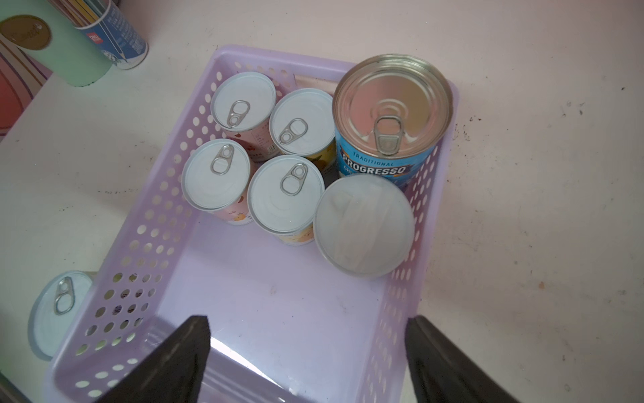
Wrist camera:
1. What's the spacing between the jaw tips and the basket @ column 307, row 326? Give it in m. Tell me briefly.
My estimate: 0.158 metres.
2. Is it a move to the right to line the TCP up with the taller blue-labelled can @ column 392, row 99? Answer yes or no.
Yes.
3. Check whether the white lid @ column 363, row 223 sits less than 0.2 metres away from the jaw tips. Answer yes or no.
Yes.
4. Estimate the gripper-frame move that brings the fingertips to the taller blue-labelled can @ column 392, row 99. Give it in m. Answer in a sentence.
Move 0.062 metres right, 0.075 metres up and 0.128 metres forward.
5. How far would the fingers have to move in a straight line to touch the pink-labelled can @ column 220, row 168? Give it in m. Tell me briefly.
About 0.190 metres straight-line.
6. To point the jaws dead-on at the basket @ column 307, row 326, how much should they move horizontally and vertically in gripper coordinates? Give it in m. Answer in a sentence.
To center the basket @ column 307, row 326 on the tool axis, the gripper moves 0.005 metres left and 0.127 metres down.
